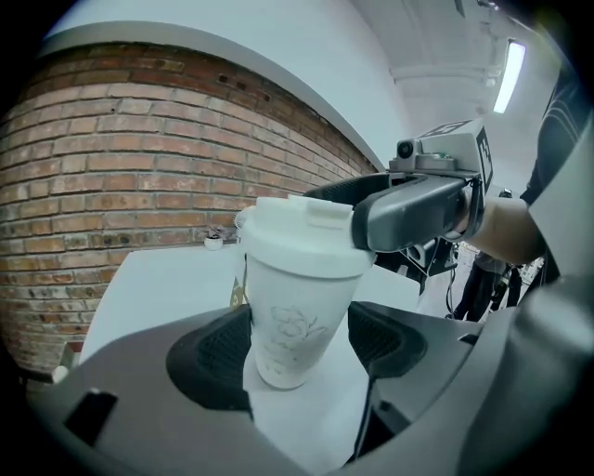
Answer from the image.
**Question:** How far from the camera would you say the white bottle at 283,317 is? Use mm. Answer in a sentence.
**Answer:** Measured from the camera, the white bottle at 283,317 is 66 mm away.

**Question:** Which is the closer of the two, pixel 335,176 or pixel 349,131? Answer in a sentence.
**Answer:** Of pixel 335,176 and pixel 349,131, nearest the camera position is pixel 349,131.

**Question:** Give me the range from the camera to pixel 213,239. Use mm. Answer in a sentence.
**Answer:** From where the picture was taken, pixel 213,239 is about 419 mm away.

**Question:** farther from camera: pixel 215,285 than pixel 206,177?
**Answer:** No

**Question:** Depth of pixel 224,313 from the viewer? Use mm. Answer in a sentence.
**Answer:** From the viewpoint of this photo, pixel 224,313 is 65 mm away.

